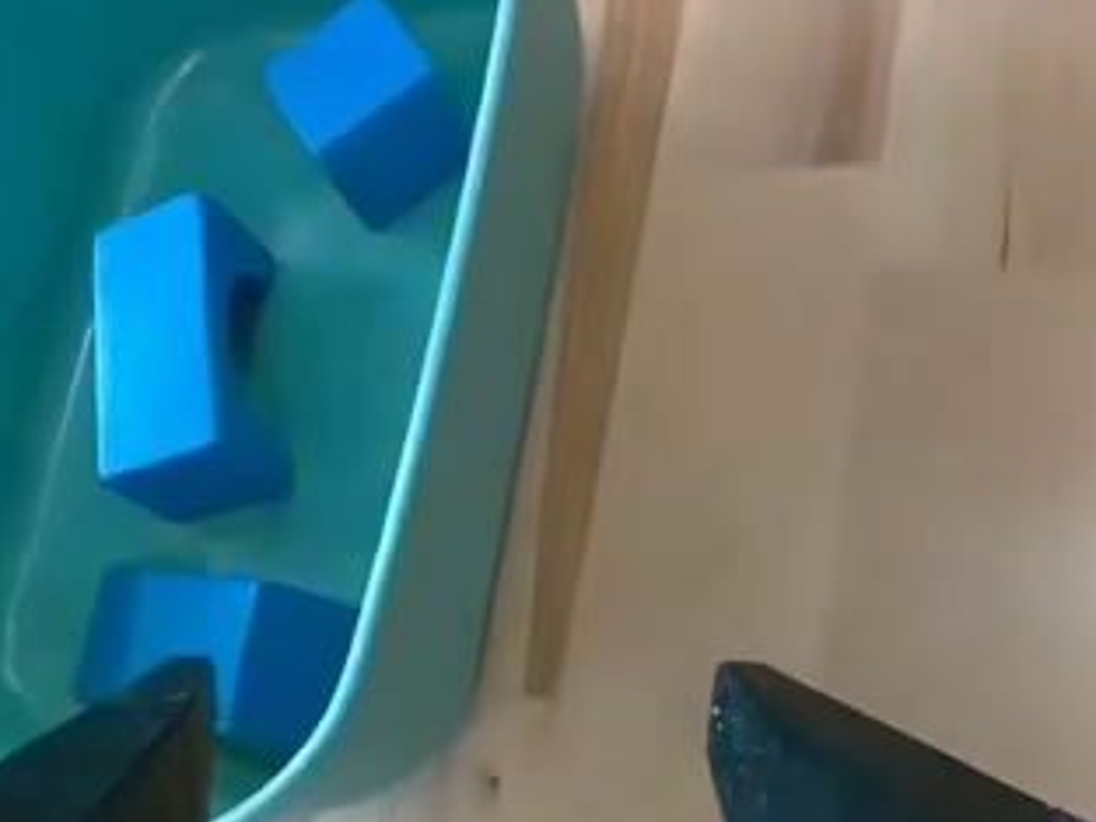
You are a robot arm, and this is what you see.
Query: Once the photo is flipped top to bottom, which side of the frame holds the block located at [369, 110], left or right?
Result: left
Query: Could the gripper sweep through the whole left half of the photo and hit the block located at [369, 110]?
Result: yes
